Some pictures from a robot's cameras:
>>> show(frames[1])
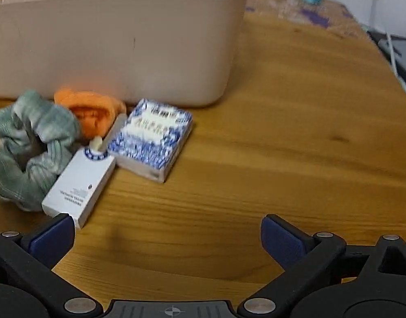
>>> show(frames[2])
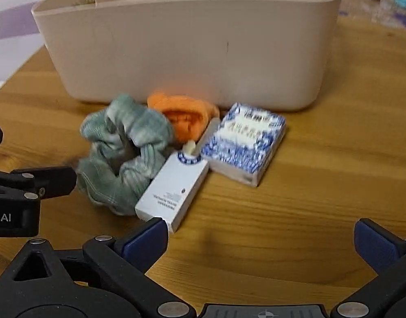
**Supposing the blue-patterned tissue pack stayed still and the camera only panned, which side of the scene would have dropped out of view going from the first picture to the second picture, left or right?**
Right

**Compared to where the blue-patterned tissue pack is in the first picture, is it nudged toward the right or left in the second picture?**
Right

